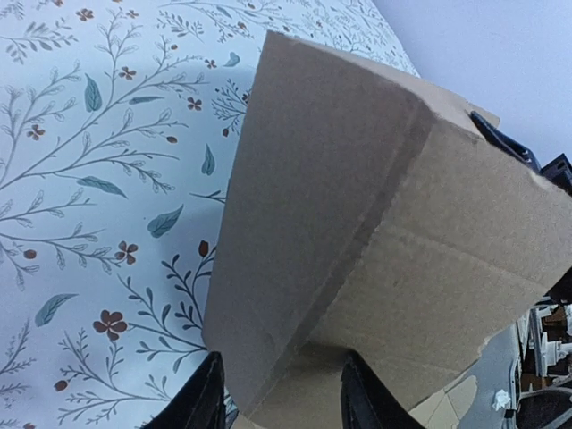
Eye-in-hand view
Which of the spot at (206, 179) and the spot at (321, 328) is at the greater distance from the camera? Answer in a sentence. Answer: The spot at (206, 179) sits farther back.
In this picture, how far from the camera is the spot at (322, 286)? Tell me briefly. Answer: About 3 in.
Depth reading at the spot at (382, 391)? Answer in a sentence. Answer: It's roughly 3 in from the lens.
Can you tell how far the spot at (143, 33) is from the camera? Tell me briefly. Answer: Roughly 9 in.
